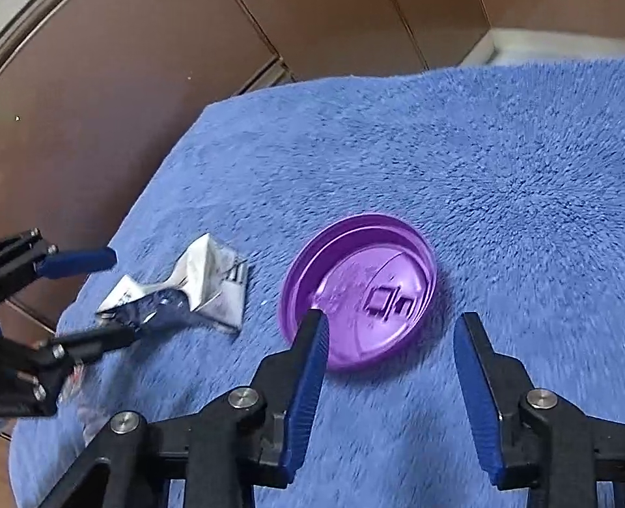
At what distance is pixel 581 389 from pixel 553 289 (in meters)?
0.048

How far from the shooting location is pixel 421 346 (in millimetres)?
181

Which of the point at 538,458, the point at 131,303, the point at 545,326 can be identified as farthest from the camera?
the point at 131,303

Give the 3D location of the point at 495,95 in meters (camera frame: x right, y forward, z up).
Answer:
(0.120, 0.234, 0.106)

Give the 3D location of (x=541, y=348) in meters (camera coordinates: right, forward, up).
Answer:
(0.094, 0.147, -0.042)

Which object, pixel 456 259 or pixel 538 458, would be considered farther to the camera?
pixel 456 259

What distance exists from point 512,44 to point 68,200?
1124 mm

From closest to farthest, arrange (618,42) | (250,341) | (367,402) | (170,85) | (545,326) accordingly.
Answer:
(545,326) < (367,402) < (250,341) < (170,85) < (618,42)

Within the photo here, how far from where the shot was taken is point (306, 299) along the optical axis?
22.8 cm

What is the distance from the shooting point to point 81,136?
48.7cm

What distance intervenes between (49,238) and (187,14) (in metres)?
0.385

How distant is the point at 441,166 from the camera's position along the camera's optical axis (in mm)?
231

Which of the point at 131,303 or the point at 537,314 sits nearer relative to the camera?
the point at 537,314

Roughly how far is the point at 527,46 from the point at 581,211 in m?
1.012

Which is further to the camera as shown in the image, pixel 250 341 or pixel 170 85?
pixel 170 85

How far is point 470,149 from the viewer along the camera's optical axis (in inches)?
8.83

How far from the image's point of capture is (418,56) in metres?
0.807

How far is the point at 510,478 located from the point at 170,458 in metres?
0.068

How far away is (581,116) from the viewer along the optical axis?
186mm

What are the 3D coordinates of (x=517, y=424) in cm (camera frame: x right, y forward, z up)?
(4.0, 7.0, -3.6)

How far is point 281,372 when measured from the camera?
95mm

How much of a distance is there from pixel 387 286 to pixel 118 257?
1.158 ft

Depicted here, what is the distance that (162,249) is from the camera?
374 mm
